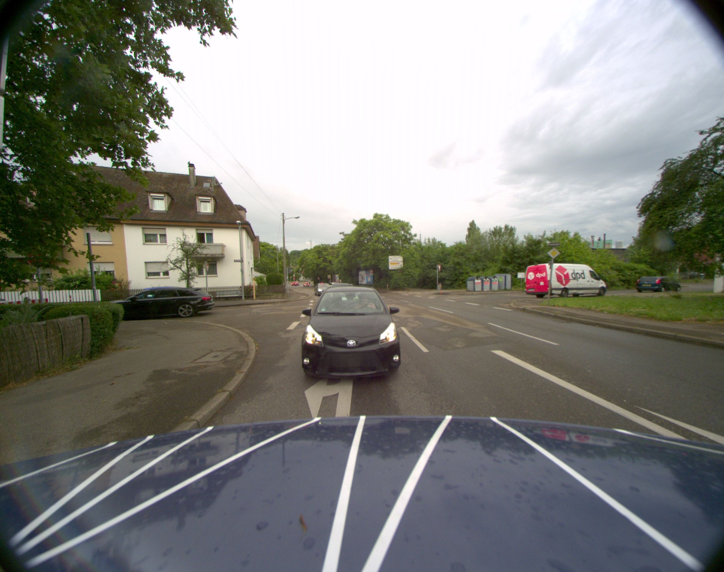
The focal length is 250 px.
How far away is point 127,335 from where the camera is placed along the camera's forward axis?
26.5ft

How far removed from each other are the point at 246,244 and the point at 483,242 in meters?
36.3

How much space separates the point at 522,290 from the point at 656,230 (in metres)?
17.5

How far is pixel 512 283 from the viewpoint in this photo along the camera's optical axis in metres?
31.9

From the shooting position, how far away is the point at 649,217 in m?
11.4

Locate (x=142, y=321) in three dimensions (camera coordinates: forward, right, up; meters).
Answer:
(12.20, -10.62, -1.56)

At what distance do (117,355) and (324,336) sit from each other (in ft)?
17.9

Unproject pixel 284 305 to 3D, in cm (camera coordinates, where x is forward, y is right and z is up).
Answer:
(1865, -579, -121)

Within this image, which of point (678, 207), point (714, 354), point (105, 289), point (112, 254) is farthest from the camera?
point (112, 254)

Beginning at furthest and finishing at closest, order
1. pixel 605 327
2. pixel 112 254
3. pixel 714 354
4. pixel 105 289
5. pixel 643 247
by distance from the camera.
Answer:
pixel 112 254
pixel 105 289
pixel 643 247
pixel 605 327
pixel 714 354

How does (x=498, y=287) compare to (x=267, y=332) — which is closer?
(x=267, y=332)

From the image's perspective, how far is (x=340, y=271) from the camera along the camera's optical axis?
59.0 m

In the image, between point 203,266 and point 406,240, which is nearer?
point 203,266

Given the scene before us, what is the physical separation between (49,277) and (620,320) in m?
16.5

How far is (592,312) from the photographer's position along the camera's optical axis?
10.6 m

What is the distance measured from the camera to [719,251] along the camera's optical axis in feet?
29.5

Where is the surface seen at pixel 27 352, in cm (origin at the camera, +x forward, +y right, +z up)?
(389, -514, -98)

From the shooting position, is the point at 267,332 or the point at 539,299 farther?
the point at 539,299

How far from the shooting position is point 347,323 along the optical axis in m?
4.66

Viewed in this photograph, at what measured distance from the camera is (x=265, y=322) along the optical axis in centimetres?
1112

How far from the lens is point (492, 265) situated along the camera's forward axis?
38253 mm

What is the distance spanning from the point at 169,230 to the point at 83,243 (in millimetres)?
18445

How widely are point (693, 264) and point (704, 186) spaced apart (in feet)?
11.1
